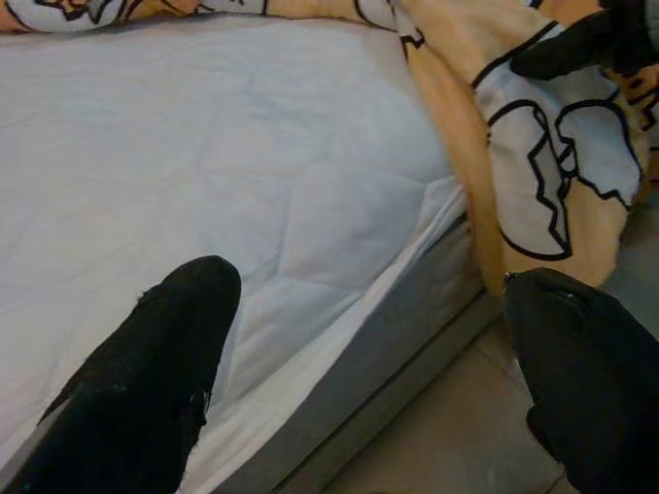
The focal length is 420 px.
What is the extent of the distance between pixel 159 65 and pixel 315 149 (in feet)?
0.807

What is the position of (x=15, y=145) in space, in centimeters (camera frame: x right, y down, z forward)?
(-33.8, -11.6, 44.7)

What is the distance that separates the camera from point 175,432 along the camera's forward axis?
6.9 cm

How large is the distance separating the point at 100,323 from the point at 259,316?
4.83 inches

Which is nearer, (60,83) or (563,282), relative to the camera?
(563,282)

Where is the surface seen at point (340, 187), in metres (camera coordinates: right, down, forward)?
(0.008, -0.056, 0.368)

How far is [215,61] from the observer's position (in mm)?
469

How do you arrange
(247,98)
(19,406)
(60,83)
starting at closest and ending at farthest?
(19,406) → (247,98) → (60,83)

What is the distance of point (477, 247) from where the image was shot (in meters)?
0.437

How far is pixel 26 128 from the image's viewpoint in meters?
0.461

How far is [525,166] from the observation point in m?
0.343

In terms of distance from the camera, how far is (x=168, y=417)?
0.067m

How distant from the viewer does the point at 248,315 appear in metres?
0.338

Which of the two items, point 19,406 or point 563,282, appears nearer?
point 563,282

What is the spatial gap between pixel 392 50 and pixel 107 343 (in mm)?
434

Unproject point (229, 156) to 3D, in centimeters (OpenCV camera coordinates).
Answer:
(-9.5, -8.9, 39.0)

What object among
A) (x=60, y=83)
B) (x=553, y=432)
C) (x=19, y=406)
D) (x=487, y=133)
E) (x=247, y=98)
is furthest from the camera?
(x=60, y=83)

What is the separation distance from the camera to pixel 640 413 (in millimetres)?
61

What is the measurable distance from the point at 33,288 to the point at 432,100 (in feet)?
1.254

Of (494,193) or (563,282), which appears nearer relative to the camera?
(563,282)

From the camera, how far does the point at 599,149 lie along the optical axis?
1.237 ft

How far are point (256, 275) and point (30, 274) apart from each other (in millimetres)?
193

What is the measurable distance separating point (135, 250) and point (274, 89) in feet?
0.696
